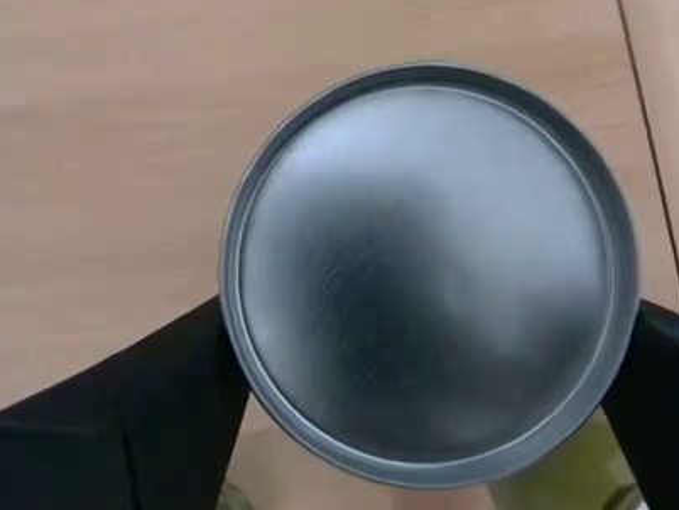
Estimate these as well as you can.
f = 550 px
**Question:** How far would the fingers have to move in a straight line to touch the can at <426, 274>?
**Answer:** Approximately 0.7 in.

